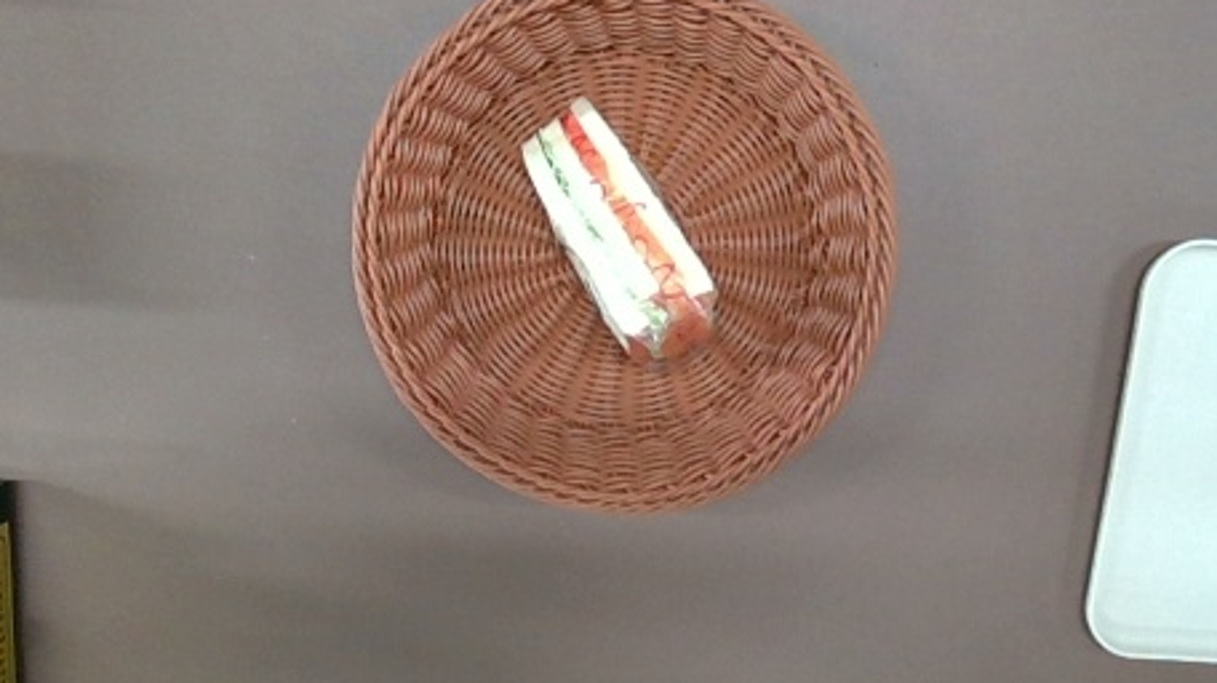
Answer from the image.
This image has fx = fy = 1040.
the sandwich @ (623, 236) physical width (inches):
2
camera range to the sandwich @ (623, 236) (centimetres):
52
